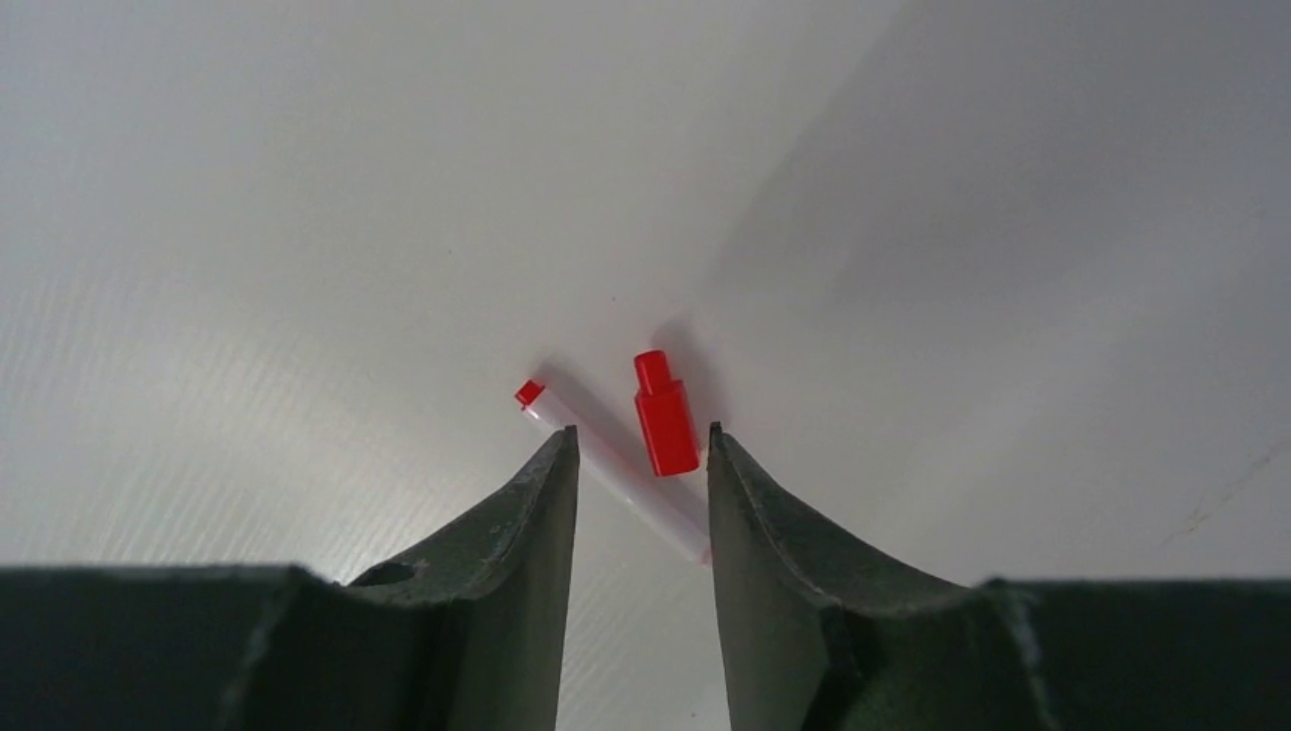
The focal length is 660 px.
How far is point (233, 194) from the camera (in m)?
0.187
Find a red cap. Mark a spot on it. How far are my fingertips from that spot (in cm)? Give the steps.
Where the fingertips would meet: at (643, 440), depth: about 14.9 cm
Red cap: at (661, 396), depth: about 17.9 cm
Forward = object depth - fingertip depth = 17.9 - 14.9 = 3.0 cm
Right of the fingertips: about 0.4 cm
Down from the fingertips: about -0.8 cm
Distance = sqrt(forward^2 + right^2 + down^2) = sqrt(3.0^2 + 0.4^2 + (-0.8)^2) = 3.1 cm
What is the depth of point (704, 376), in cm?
18.5
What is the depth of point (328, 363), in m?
0.198
